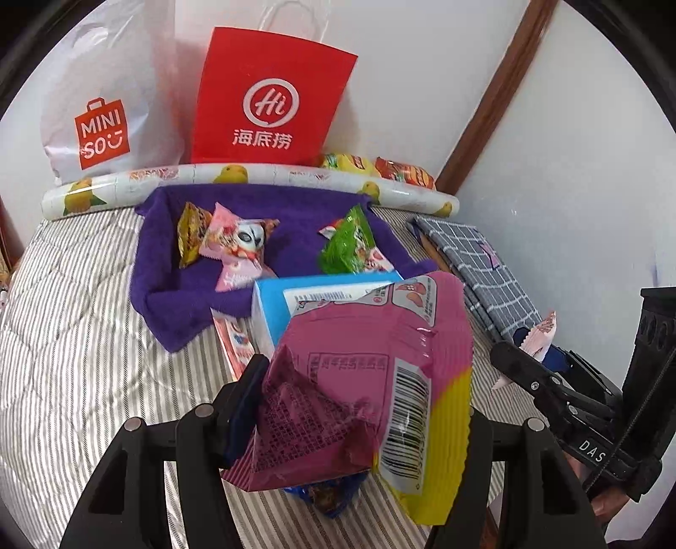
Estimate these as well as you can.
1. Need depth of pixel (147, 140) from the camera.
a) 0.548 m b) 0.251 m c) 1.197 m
b)
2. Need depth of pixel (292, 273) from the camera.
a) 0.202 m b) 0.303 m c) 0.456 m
b)
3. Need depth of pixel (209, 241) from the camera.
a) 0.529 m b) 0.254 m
b)
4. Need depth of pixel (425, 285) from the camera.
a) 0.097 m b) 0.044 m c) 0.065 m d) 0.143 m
a)
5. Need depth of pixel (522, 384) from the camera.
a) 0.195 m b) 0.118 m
b)
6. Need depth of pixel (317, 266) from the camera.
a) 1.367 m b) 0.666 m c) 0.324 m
c)
